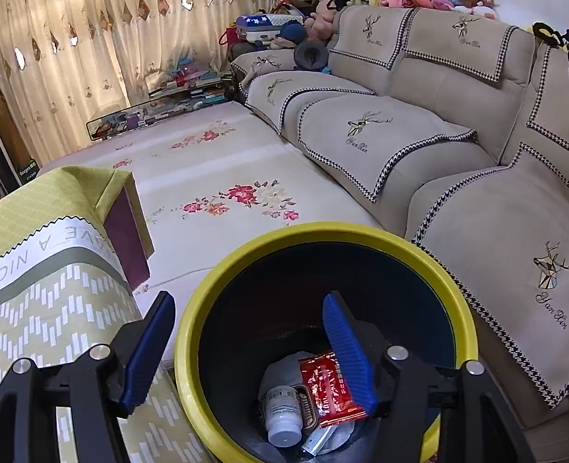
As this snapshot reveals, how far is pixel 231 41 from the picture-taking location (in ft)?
6.455

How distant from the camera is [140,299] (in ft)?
2.459

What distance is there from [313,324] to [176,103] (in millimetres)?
2257

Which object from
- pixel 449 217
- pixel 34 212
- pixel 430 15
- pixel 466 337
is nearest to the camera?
pixel 466 337

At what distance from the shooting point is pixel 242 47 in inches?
70.38

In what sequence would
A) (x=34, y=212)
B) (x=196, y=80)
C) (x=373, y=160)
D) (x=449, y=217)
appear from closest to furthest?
(x=34, y=212), (x=449, y=217), (x=373, y=160), (x=196, y=80)

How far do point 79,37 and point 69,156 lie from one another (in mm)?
1108

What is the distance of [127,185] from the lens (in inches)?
15.77

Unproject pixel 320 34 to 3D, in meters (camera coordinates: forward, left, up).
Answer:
(1.706, -0.314, 1.427)

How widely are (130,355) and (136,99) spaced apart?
275.4 cm

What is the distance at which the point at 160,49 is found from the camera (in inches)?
77.86

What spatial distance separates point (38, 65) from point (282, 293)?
282.1cm

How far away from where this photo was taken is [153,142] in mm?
1673

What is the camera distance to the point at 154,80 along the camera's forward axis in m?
2.143

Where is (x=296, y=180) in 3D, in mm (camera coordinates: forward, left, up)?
(1204, -55, 219)

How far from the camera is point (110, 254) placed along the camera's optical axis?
24.4 cm

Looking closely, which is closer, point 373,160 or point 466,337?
point 466,337

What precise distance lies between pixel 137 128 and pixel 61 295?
2.241m

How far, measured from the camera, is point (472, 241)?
56.3 centimetres

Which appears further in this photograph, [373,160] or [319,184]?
[319,184]

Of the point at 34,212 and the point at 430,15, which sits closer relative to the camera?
the point at 34,212

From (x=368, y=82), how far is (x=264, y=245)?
155.4cm

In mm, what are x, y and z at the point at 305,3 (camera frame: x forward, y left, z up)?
(1753, -238, 1833)
